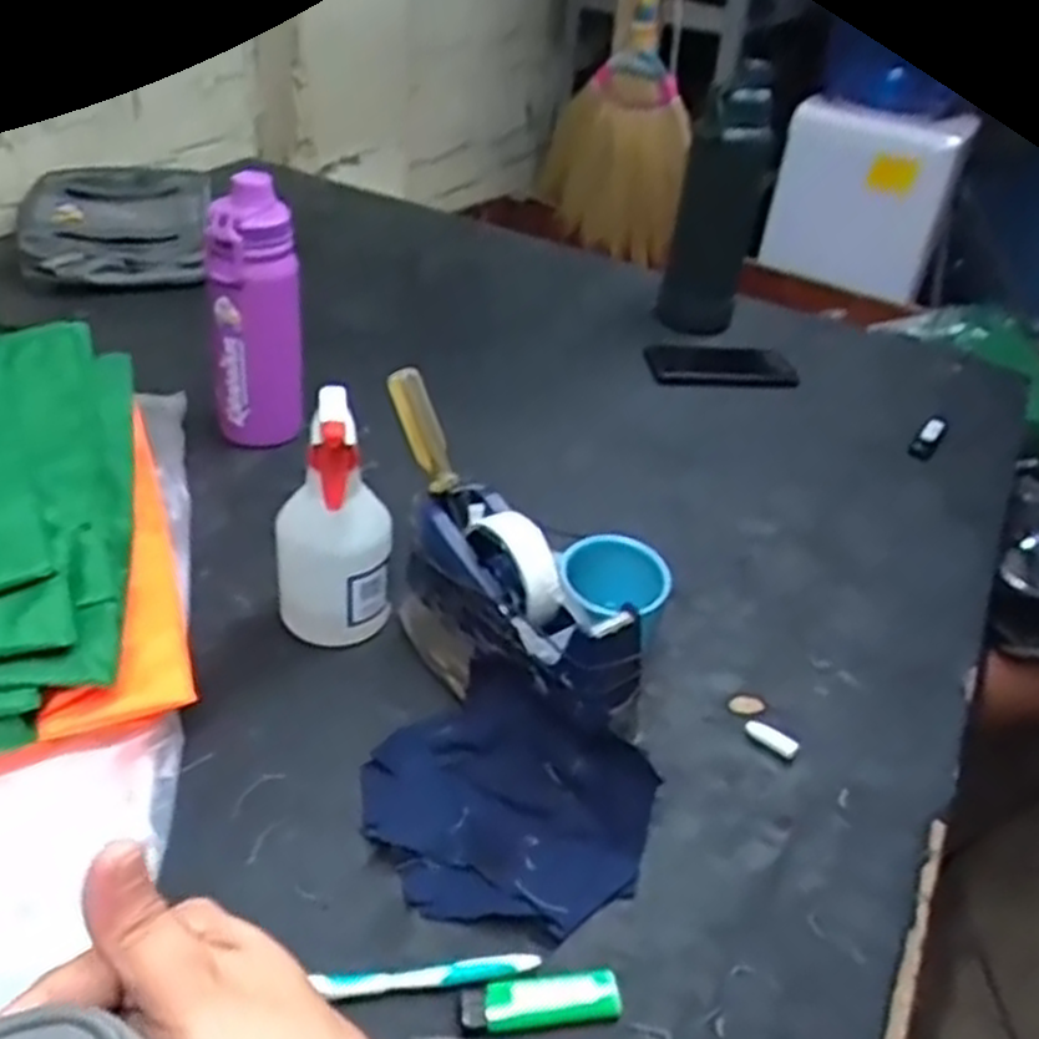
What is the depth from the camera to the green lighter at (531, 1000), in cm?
49.7
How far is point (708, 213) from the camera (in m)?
1.095
